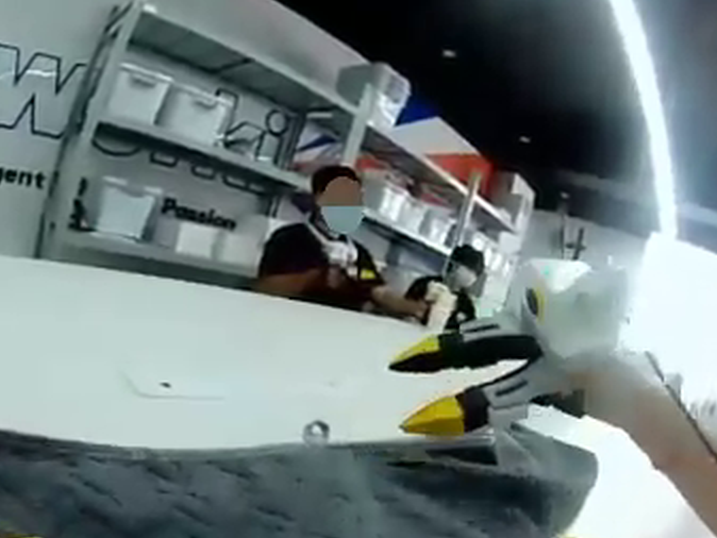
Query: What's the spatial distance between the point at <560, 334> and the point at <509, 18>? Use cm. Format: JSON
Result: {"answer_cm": 305}
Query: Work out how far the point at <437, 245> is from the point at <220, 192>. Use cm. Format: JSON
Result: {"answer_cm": 181}
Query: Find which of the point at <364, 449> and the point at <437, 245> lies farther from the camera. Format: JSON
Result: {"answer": "point at <437, 245>"}
